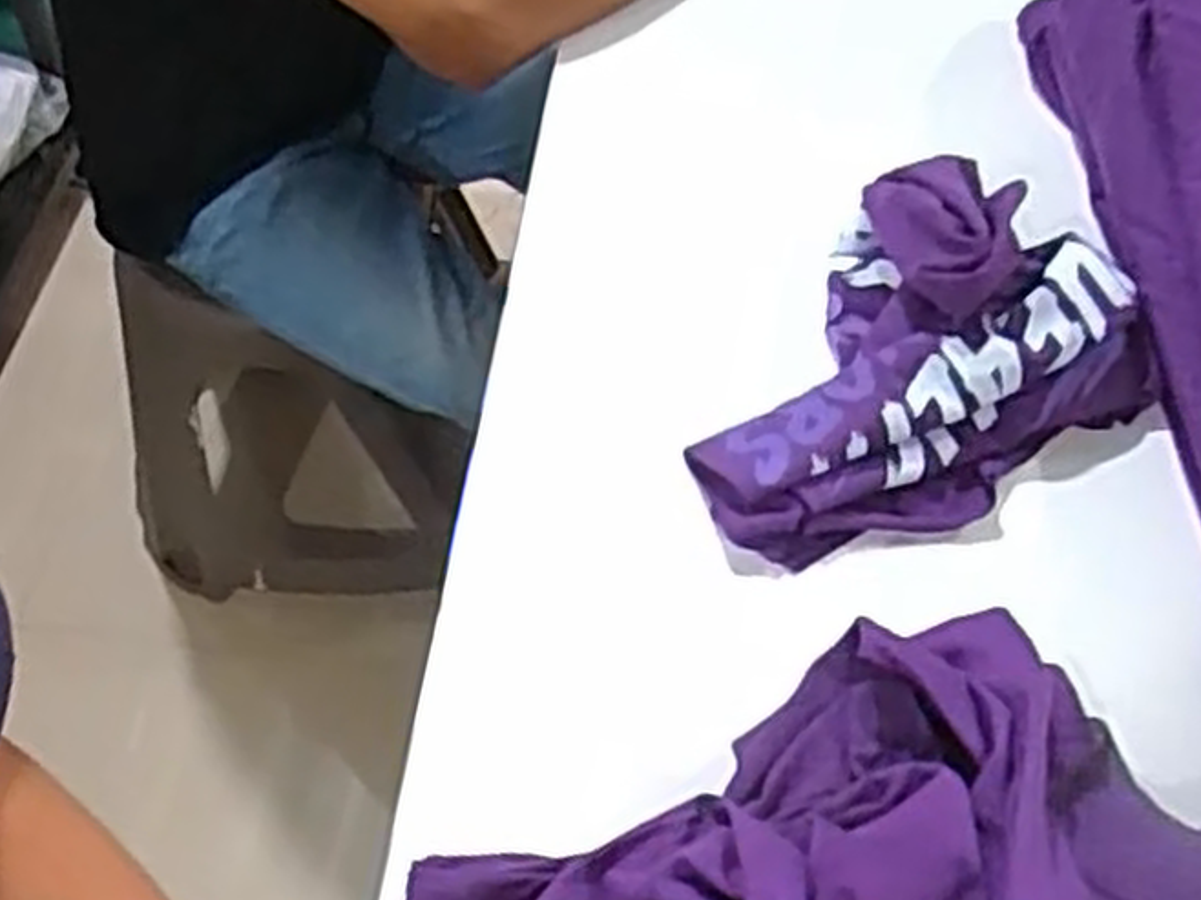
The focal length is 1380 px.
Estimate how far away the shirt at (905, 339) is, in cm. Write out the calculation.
Edge pixels: (711, 517), (1108, 256)
Physical size ~ 23.7 cm
Size in pixels = sqrt((1108 - 711)**2 + (517 - 256)**2) = 475 px
Distance from the camera = focal length * physical size / size in pixels = 1380 * 23.7 / 475 = 68.9 cm
